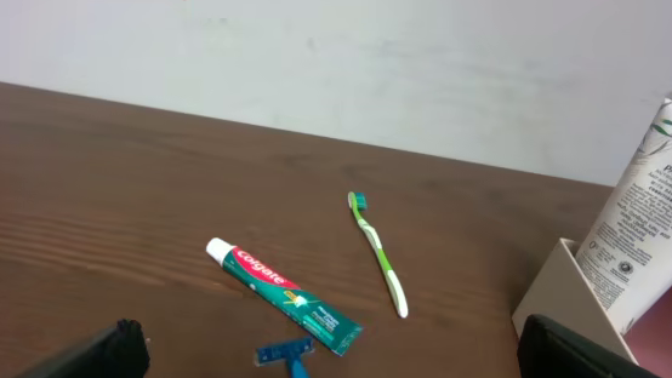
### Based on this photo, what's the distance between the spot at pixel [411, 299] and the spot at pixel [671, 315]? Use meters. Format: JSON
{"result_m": 0.267}

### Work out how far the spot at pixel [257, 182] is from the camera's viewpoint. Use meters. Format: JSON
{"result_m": 0.471}

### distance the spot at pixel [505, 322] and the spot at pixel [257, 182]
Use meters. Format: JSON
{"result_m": 0.300}

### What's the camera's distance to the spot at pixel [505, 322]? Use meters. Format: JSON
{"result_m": 0.346}

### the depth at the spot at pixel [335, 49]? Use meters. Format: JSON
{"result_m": 0.551}

